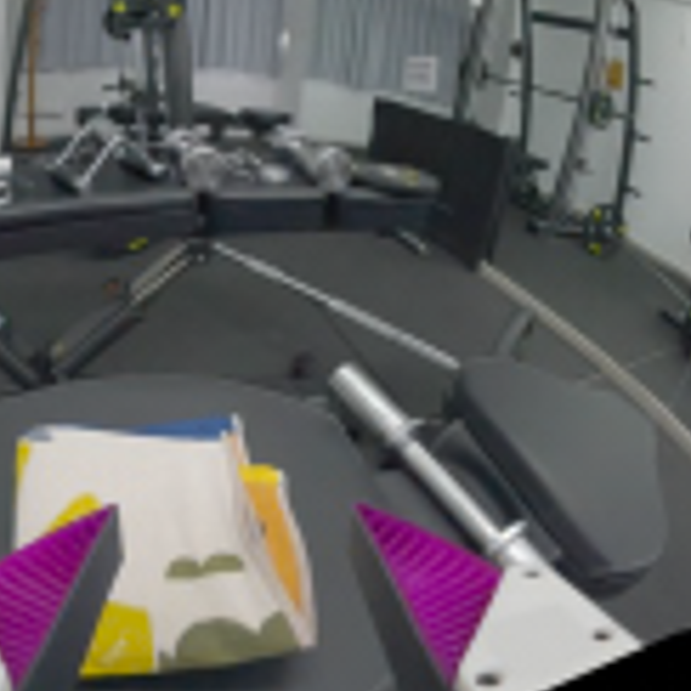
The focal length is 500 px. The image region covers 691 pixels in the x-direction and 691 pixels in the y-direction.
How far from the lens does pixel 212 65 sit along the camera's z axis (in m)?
3.890

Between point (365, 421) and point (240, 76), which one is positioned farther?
point (240, 76)

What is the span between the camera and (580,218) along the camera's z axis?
3.839 metres

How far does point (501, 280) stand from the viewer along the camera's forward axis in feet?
7.646

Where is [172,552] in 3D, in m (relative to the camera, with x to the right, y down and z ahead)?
(-0.107, 0.138, 0.292)

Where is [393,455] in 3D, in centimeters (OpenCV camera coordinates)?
(5.5, 11.7, 52.4)

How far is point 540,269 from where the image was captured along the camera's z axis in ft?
9.127

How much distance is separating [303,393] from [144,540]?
105.7cm

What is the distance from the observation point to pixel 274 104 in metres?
4.326

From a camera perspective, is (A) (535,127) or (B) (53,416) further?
(A) (535,127)

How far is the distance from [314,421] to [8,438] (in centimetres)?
27.7

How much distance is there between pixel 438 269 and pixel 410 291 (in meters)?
0.362

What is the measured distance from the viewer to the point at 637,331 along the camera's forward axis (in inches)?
91.75

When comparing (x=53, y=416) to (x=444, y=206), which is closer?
(x=53, y=416)

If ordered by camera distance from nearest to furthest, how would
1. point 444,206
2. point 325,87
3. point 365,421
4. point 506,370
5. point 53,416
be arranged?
1. point 53,416
2. point 365,421
3. point 506,370
4. point 444,206
5. point 325,87

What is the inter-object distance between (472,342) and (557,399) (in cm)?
125.8

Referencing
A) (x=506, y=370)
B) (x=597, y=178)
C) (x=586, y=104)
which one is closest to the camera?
(x=506, y=370)

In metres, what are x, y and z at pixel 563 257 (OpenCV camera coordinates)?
(1.506, -0.562, 3.094)

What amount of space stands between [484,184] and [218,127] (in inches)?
60.45

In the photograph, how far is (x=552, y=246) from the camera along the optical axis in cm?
326.4

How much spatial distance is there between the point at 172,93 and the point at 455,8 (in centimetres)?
421.3

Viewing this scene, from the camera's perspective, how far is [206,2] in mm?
3543

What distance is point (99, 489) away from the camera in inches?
12.47
